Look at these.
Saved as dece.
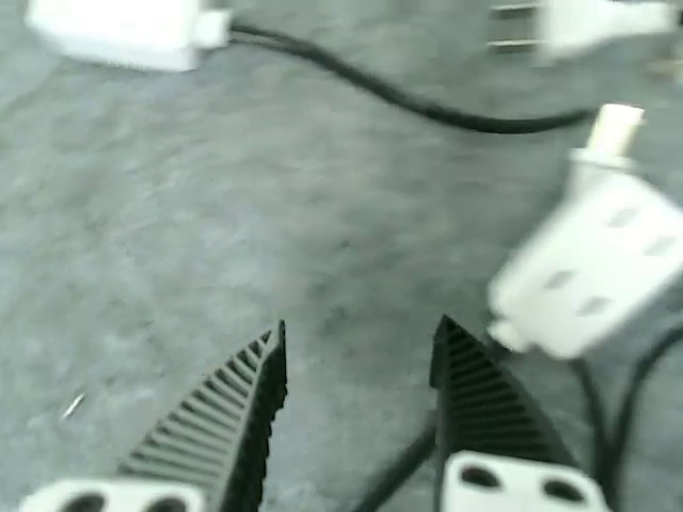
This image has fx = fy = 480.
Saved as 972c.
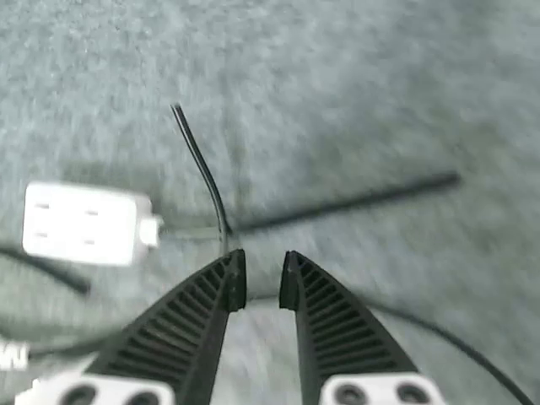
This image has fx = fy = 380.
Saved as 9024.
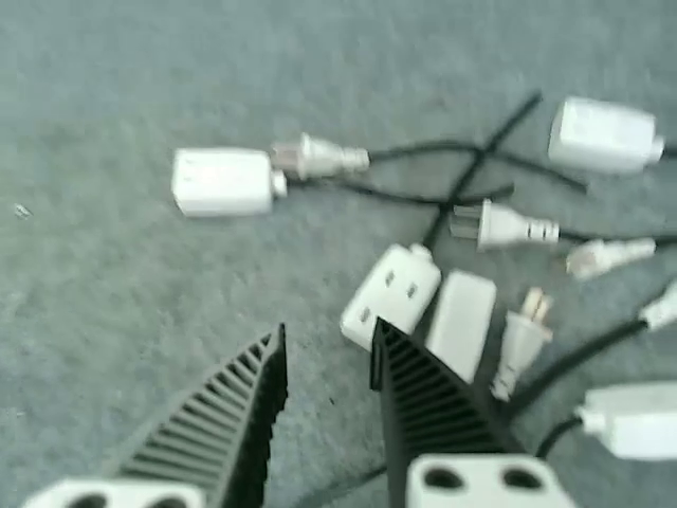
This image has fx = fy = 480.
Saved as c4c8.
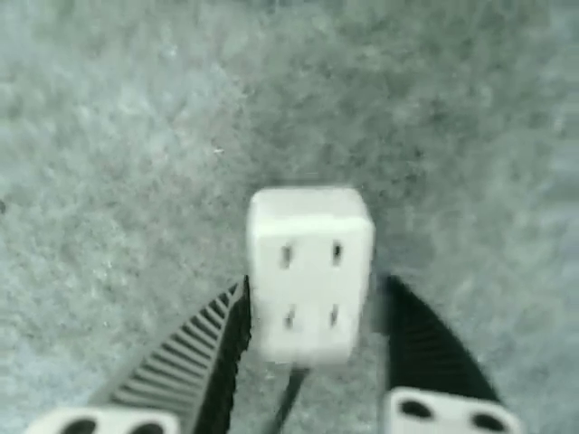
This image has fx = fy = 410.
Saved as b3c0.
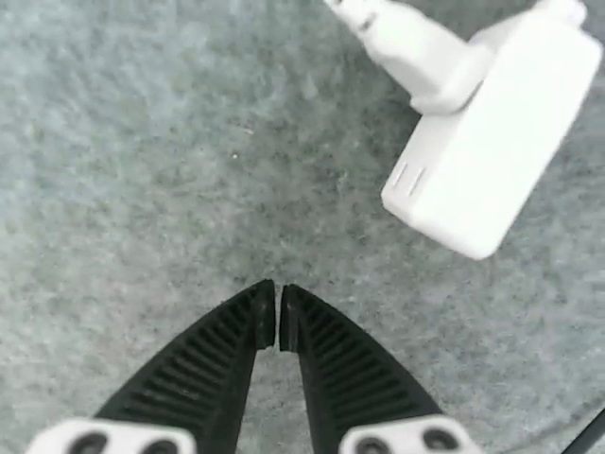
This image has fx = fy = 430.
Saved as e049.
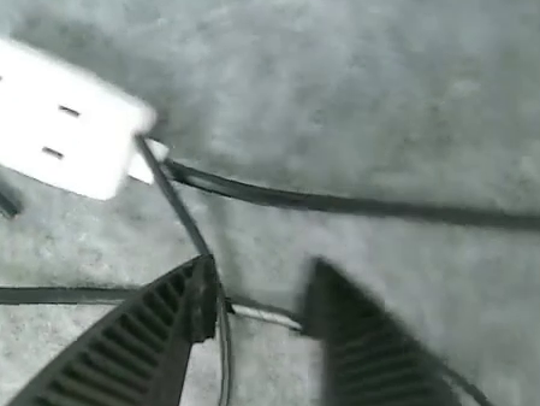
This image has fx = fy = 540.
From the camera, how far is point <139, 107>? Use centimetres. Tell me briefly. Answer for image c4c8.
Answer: Point <139, 107> sits 10.6 cm from the camera.
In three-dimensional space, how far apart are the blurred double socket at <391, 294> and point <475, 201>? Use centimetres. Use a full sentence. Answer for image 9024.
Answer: The real-world distance between the blurred double socket at <391, 294> and point <475, 201> is approximately 6.7 cm.
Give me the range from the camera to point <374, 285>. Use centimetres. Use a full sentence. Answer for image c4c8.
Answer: From the look of it, point <374, 285> is 12.9 cm from the camera.
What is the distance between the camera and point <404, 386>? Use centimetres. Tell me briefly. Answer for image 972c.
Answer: The camera is separated from point <404, 386> by 7.5 cm.
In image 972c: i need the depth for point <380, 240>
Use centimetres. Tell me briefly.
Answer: Point <380, 240> has a depth from the camera of 17.3 cm.
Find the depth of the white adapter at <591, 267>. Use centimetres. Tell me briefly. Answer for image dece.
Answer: The depth of the white adapter at <591, 267> is 12.5 cm.
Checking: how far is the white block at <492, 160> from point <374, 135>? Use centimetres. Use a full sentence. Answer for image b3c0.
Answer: distance from the white block at <492, 160> to point <374, 135> is roughly 3.5 cm
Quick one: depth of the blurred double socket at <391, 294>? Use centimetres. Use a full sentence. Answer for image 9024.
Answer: The blurred double socket at <391, 294> is at a depth of 20.5 cm.
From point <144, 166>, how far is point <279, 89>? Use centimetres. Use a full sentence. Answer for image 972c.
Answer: The direct distance between point <144, 166> and point <279, 89> works out to 7.7 cm.
